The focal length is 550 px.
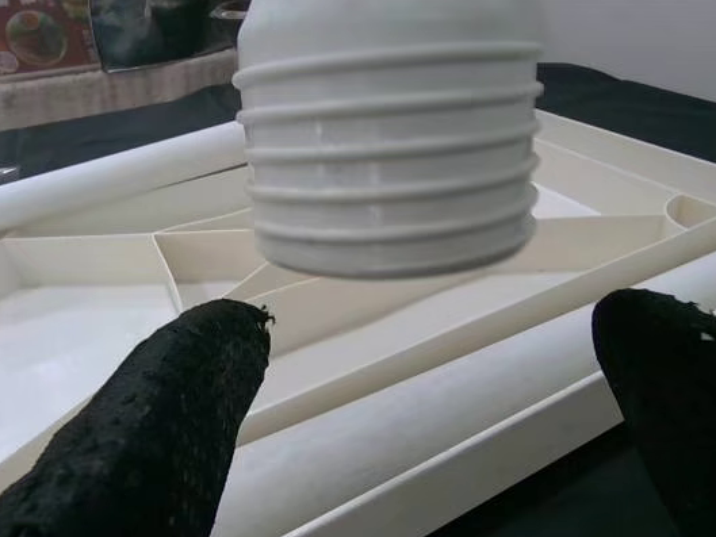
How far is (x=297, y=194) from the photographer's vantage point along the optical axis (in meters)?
0.10

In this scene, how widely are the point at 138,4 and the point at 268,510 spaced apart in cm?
99.5

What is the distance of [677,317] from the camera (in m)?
0.08

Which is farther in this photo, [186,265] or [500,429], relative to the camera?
[186,265]

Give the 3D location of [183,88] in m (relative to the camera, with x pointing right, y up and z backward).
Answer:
(-0.307, 0.318, -0.991)

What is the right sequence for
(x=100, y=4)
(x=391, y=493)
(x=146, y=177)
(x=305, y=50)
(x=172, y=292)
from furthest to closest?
(x=100, y=4) → (x=146, y=177) → (x=172, y=292) → (x=391, y=493) → (x=305, y=50)

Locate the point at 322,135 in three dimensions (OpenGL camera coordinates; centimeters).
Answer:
(-0.6, 2.3, -9.7)

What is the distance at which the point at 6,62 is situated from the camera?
922 millimetres

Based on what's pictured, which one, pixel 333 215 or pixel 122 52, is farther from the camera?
pixel 122 52

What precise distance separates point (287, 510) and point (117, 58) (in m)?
0.98

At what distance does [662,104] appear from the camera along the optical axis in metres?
0.55

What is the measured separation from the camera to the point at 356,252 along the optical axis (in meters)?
0.10

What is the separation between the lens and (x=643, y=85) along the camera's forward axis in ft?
2.00

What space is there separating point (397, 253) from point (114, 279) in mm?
249

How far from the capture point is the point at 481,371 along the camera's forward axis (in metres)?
0.16

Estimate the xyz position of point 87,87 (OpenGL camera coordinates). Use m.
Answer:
(-0.451, 0.303, -0.945)

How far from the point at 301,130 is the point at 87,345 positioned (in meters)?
0.21

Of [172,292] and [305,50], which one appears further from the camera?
[172,292]

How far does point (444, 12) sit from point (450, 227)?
3.6cm

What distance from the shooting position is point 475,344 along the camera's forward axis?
0.19 metres

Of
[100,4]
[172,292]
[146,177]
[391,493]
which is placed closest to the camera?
[391,493]

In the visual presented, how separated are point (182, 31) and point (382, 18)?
3.321 ft

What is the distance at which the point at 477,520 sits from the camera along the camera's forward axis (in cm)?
16.7
